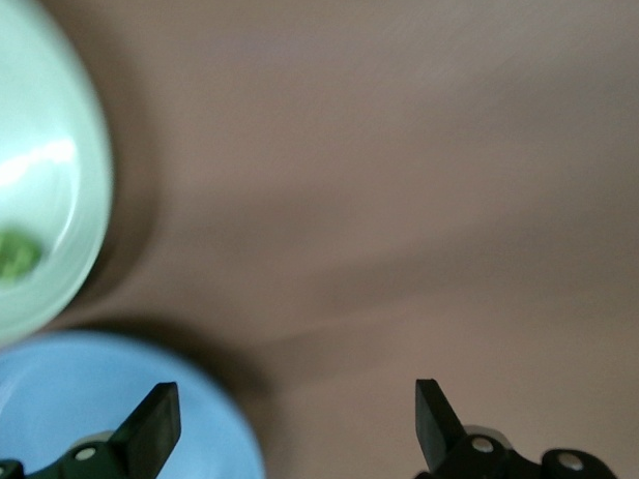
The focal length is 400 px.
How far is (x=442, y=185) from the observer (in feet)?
0.726

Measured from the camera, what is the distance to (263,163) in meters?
0.221

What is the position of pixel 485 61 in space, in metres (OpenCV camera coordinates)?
(0.085, -0.092, 0.204)

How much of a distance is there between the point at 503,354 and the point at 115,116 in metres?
0.266

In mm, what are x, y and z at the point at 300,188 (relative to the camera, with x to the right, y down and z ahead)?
(-10, -28, 224)

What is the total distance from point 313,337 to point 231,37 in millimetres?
174

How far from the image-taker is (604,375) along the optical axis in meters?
0.251

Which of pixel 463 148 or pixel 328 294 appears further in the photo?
pixel 328 294

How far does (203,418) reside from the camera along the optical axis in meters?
0.251

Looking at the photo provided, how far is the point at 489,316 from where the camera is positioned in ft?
0.792

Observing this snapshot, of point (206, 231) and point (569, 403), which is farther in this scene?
point (569, 403)

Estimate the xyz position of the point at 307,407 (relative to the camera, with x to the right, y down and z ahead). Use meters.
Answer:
(-0.008, 0.109, 0.260)

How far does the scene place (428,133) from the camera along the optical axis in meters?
0.214

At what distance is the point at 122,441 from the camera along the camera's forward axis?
0.371 feet

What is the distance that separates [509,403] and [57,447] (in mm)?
301

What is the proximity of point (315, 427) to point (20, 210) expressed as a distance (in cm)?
22.0

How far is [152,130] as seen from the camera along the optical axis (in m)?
0.217

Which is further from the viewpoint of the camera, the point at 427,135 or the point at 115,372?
the point at 115,372

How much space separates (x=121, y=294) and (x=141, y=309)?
0.049 ft

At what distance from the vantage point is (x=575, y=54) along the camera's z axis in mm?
201

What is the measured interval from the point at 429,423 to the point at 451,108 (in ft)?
0.515

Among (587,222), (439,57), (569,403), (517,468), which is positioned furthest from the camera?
(569,403)

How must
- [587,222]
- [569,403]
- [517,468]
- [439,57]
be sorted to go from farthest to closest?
[569,403], [587,222], [439,57], [517,468]
